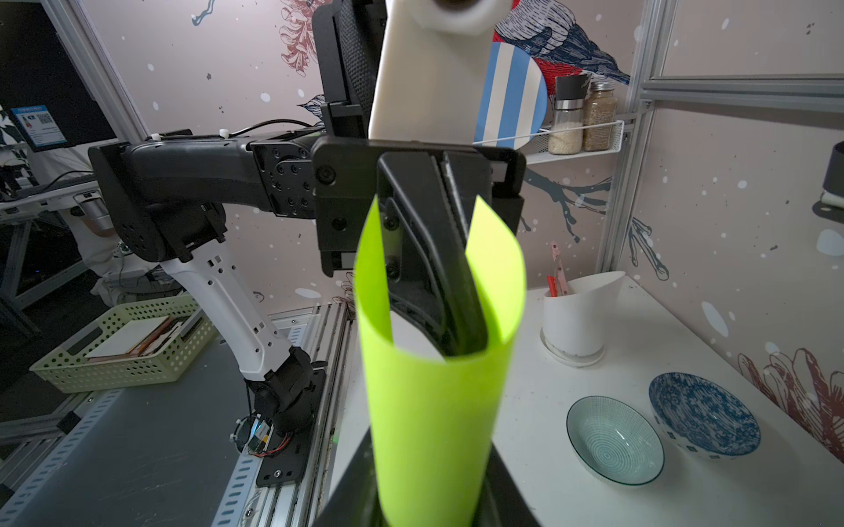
Cutting the print down the middle and keeping only the right piece, would you still have most of the blue patterned bowl @ 704,420? -> yes
If this photo were printed and then turned round through a full circle, which side would the paper @ 136,330 be on, left or right? -> left
Tapping the paper @ 136,330 on its left edge sends it which way, away from the centre or toward the centre of the image? -> toward the centre
Imagine wiping the image blank with a sideways stroke beginning at the right border. Does the translucent teal bowl @ 613,438 vanish ahead of the centre point? -> yes
